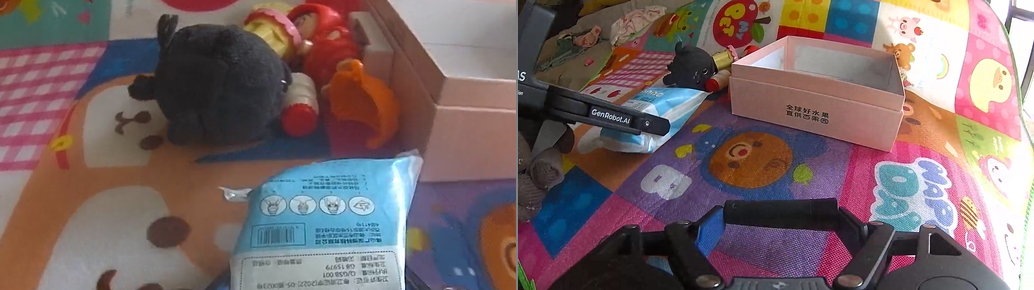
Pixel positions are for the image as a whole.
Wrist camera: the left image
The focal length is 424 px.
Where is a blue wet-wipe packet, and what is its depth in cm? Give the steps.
Location: (322, 266)
Edge pixels: (230, 272), (403, 274)
Apparent size = sqrt((403 - 230)**2 + (274 - 272)**2) = 173 px
Physical size ~ 5.3 cm
Distance = focal length * physical size / apparent size = 424 * 5.3 / 173 = 13.0 cm
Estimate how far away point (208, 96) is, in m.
0.22
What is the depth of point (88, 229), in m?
0.20
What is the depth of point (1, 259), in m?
0.18
